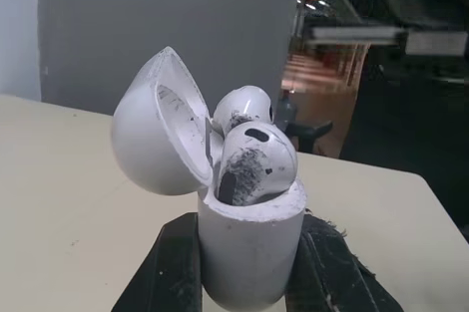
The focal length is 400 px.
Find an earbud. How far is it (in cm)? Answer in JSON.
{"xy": [258, 169], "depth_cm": 6.8}
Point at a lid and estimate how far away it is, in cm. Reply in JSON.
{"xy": [161, 130], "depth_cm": 6.3}
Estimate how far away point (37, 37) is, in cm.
78.2
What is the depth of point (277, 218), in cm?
6.7
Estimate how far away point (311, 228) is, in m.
0.079
